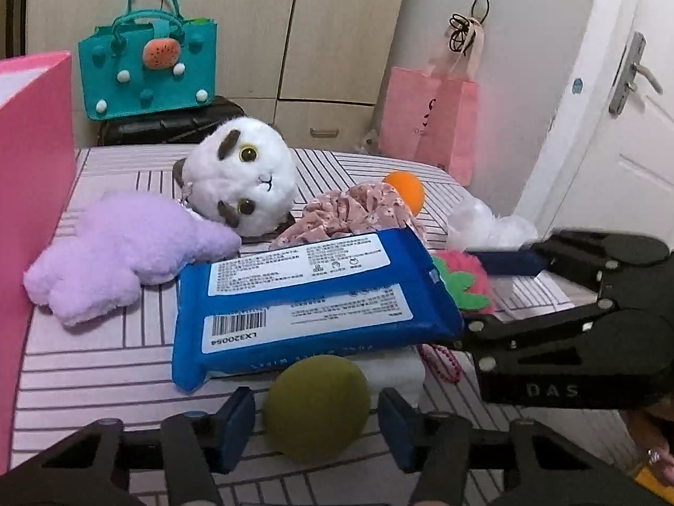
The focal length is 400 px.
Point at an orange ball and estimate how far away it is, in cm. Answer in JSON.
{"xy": [407, 185], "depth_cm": 30.2}
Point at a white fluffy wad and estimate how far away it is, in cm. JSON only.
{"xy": [489, 225], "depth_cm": 26.5}
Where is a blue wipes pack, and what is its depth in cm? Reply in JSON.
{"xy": [309, 305], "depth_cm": 17.7}
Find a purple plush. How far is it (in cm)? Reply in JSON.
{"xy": [123, 252], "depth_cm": 18.3}
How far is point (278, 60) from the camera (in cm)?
94.2
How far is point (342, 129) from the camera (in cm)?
119.1
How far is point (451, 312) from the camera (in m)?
0.165
